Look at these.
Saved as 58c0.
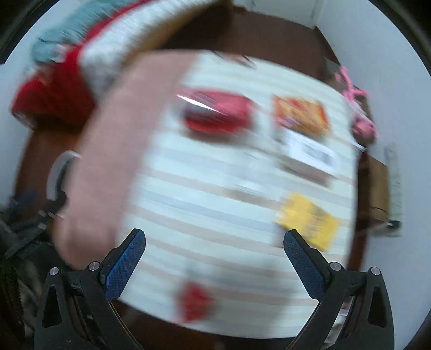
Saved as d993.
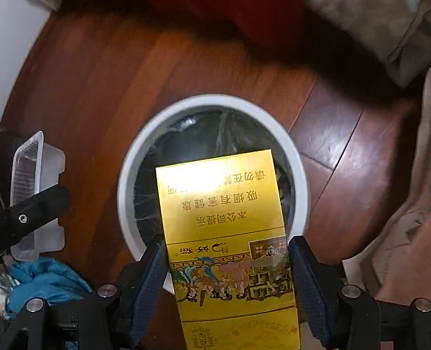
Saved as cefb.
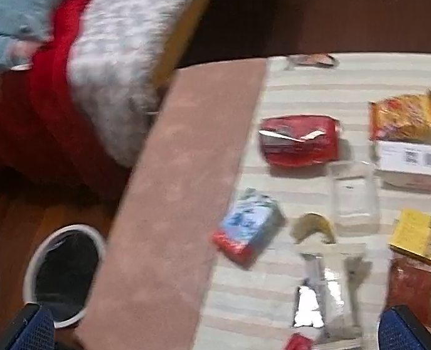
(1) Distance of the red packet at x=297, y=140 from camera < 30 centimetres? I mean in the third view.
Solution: No.
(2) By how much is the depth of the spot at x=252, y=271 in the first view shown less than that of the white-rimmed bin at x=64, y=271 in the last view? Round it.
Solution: 71 centimetres.
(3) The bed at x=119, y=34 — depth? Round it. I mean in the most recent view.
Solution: 87 centimetres.
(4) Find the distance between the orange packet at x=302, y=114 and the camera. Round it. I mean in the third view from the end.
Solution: 25 centimetres.
